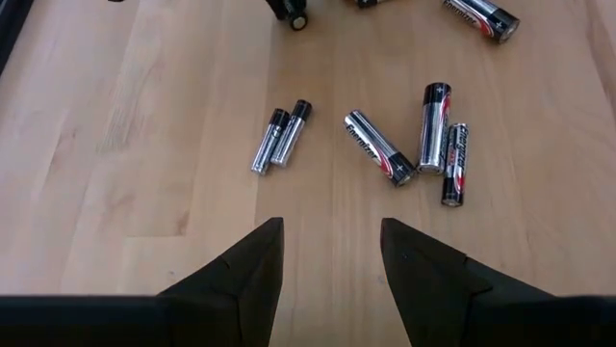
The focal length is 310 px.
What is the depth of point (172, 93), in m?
0.240
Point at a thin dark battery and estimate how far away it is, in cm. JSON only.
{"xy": [454, 184], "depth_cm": 15.3}
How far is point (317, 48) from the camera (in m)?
0.215
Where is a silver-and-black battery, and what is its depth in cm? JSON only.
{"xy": [279, 120], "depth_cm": 19.4}
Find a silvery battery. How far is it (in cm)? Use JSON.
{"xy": [437, 95], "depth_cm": 16.7}
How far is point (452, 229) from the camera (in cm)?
15.4
